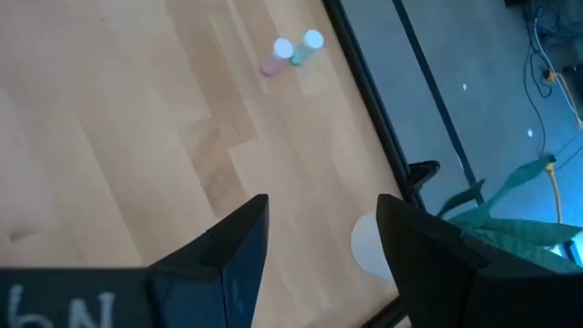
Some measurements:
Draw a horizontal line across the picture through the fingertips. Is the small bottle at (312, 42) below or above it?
above
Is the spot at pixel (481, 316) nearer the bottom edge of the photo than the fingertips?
yes
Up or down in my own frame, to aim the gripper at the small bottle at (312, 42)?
up
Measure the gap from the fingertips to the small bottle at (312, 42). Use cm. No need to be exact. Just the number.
33
